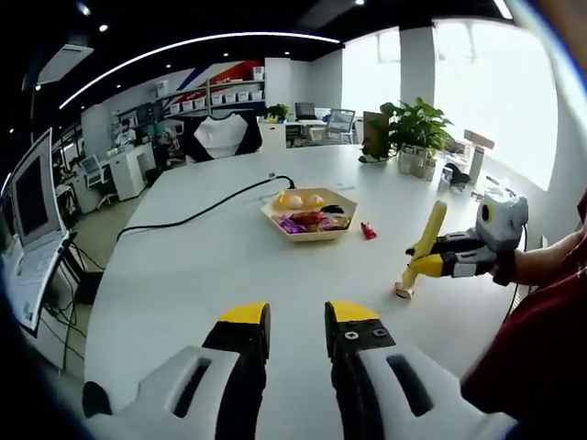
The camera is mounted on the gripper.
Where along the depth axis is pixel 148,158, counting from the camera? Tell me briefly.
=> Its depth is about 268.0 centimetres.
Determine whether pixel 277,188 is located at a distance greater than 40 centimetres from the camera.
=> Yep
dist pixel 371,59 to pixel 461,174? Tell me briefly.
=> ~325.1 centimetres
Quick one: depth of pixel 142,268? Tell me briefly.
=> Around 29.2 centimetres.
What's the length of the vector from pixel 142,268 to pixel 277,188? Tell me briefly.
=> About 44.5 centimetres.
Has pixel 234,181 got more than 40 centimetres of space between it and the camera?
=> Yep
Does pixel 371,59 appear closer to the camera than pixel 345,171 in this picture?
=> Nope
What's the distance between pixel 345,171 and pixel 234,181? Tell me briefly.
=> Roughly 42.7 centimetres in a straight line.
